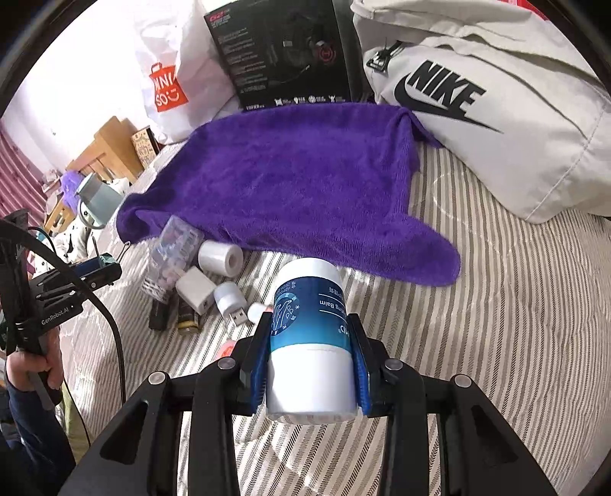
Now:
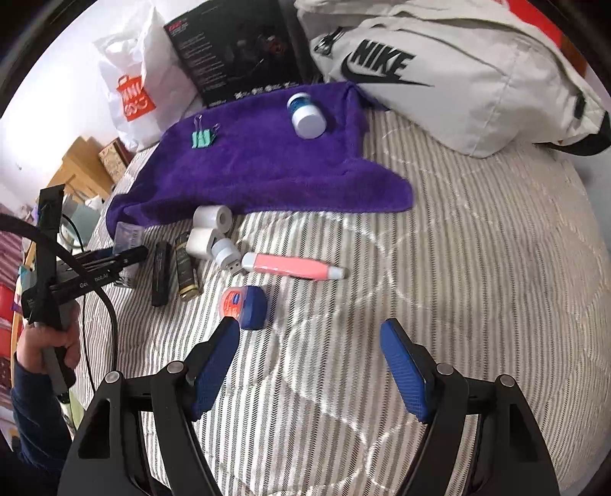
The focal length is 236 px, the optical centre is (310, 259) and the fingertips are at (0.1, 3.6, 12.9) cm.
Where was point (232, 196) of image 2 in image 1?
[249, 230]
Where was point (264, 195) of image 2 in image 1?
[286, 239]
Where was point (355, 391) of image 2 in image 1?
[343, 476]
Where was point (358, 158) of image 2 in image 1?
[404, 213]
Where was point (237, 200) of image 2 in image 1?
[254, 237]
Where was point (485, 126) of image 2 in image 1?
[551, 192]
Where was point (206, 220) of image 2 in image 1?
[213, 259]
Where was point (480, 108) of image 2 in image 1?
[551, 171]
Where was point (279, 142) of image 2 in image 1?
[314, 167]
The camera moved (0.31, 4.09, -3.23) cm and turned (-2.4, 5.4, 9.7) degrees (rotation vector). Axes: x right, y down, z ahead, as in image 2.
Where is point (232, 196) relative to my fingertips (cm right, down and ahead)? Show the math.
Same point in image 1: (249, 230)
Lens distortion: too large to triangulate
Depth ~ 21.1 cm
Right of the camera ~ -7.4 cm
Down from the camera ~ -6.0 cm
From the fingertips = (right, down, depth) - fingertips = (-7.4, -6.0, 21.1) - (0.1, 3.6, 12.9) = (-7.5, -9.6, 8.2) cm
Between the fingers? no
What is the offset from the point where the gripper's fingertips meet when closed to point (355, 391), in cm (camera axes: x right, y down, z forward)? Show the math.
Same point in image 1: (343, 476)
Lens distortion: too large to triangulate
Depth ~ 14.7 cm
Right of the camera ~ 3.2 cm
Down from the camera ~ 9.4 cm
From the fingertips = (right, down, depth) - fingertips = (3.2, 9.4, 14.7) - (0.1, 3.6, 12.9) = (3.1, 5.8, 1.8) cm
Between the fingers? no
